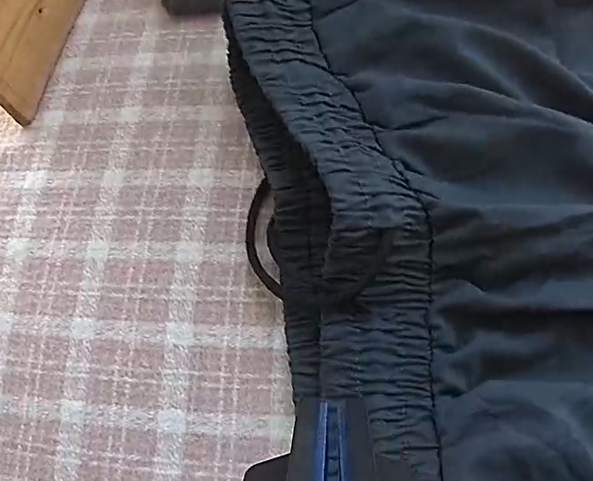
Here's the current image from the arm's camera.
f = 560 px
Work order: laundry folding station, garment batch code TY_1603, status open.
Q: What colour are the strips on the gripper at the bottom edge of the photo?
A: Blue
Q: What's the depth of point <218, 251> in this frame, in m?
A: 0.261m
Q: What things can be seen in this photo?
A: Dark elasticated garment, dark ring, plaid fabric, piece of wood, gripper
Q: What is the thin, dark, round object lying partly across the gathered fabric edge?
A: A dark ring or loop
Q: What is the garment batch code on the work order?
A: The garment batch code is TY_1603.
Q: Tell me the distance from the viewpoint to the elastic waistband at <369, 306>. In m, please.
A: 0.226m
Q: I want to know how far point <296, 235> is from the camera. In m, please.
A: 0.245m
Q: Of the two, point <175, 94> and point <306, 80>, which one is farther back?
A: point <175, 94>
